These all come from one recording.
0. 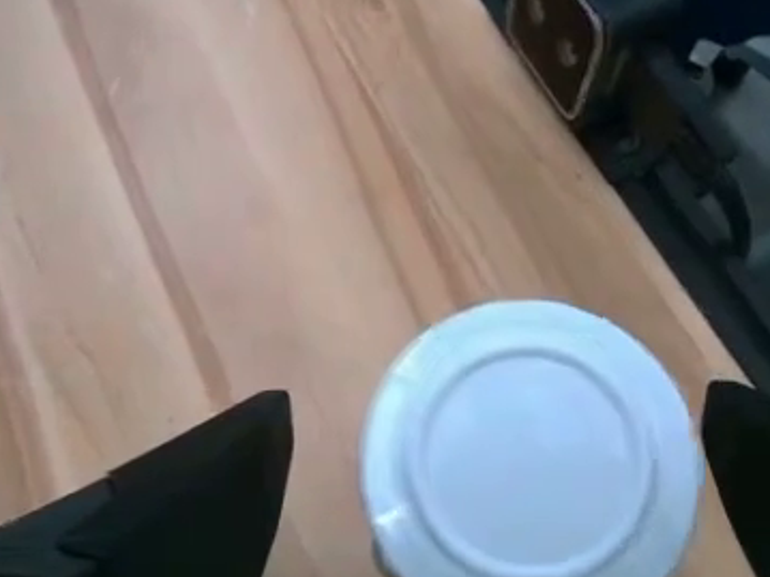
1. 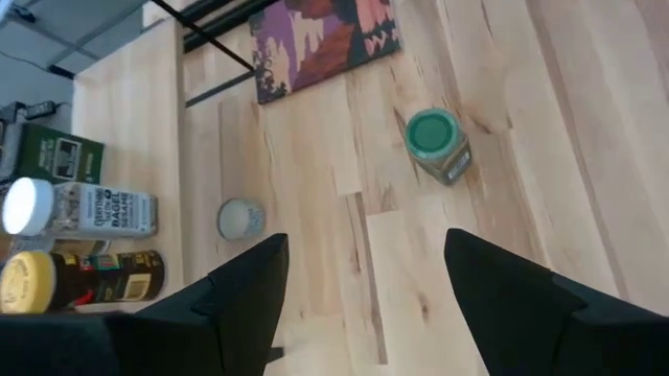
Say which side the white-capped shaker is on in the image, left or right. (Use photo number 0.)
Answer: right
